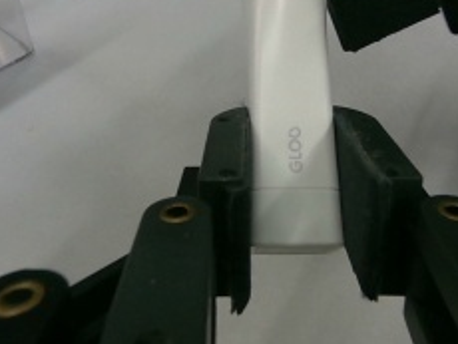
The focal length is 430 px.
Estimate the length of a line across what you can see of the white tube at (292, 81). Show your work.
True size ≈ 1.6 cm
Edge pixels: (249, 84), (328, 80)
Apparent size = √((328 − 249)² + (84 − 80)²) = 79 px
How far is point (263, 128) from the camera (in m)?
0.084
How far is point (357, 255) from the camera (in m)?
0.075
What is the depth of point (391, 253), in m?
0.069
